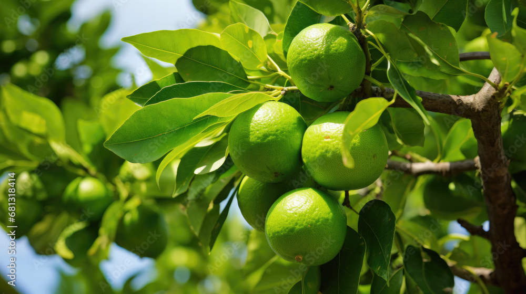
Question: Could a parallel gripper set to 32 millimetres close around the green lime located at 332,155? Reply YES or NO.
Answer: NO

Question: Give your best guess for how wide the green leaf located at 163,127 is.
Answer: approx. 31 millimetres

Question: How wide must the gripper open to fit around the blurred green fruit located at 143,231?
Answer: approx. 52 millimetres

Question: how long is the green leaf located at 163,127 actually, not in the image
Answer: approx. 84 millimetres

